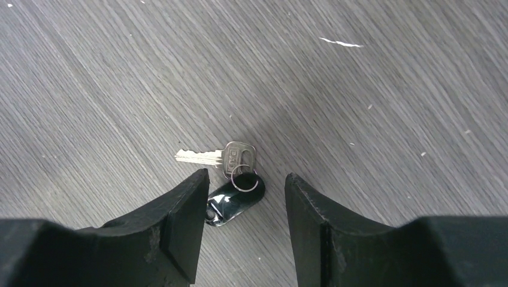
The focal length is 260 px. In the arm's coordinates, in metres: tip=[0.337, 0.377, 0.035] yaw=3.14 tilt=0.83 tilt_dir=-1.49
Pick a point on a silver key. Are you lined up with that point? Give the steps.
Silver key: pixel (212, 156)
Going straight down, the gripper lands at: (248, 173)
Error right in the image ≈ -0.023 m
Error up in the image ≈ 0.011 m
Image right, in the arm's axes = (cos(yaw), sin(yaw)) = (cos(3.14), sin(3.14)) = (-1.000, 0.002)
Image up, in the arm's axes = (-sin(yaw), cos(yaw)) = (-0.002, -1.000)
Move = error right × image right + error up × image up = -0.023 × (-1.000, 0.002) + 0.011 × (-0.002, -1.000) = (0.023, -0.011) m
Goal = tip + move = (0.337, 0.377) + (0.023, -0.011) = (0.360, 0.366) m
Length of the move = √(0.023² + (-0.011)²) = 0.025 m
Lined up (within 0.02 m)? 0.025 ≥ 0.02, so no
